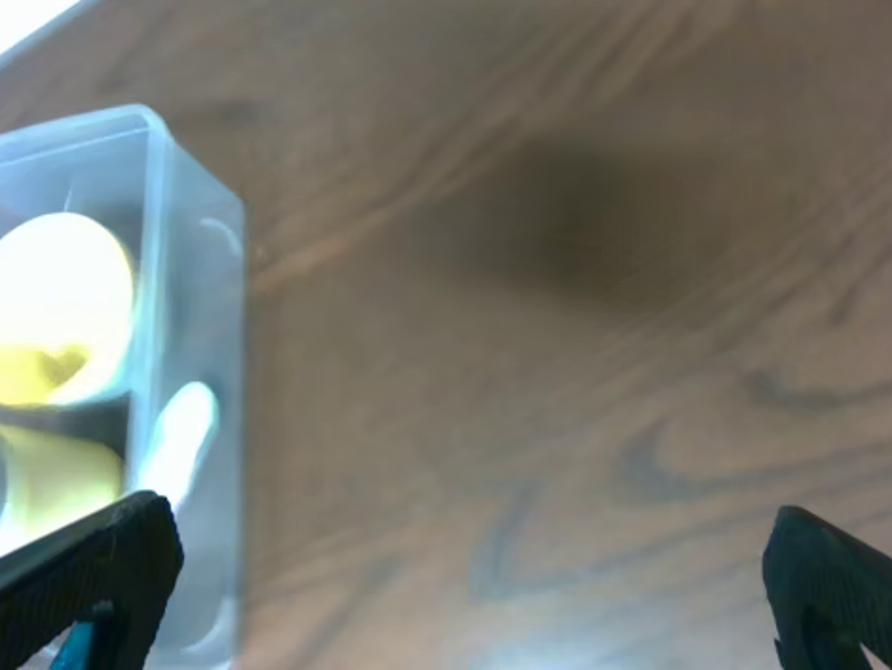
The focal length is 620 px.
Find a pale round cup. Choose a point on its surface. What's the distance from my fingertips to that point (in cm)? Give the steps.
Where the fingertips would meet: at (461, 552), depth: about 9.5 cm
Pale round cup: at (44, 316), depth: about 38.5 cm
Forward = object depth - fingertip depth = 38.5 - 9.5 = 29.0 cm
Right of the fingertips: about -26.4 cm
Down from the fingertips: about -4.1 cm
Total distance = sqrt(forward^2 + right^2 + down^2) = sqrt(29.0^2 + (-26.4)^2 + (-4.1)^2) = 39.4 cm
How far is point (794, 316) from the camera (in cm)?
31.2
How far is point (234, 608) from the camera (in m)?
0.350
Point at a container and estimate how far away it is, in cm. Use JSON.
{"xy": [99, 166], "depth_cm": 35.9}
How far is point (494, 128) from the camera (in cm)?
38.4
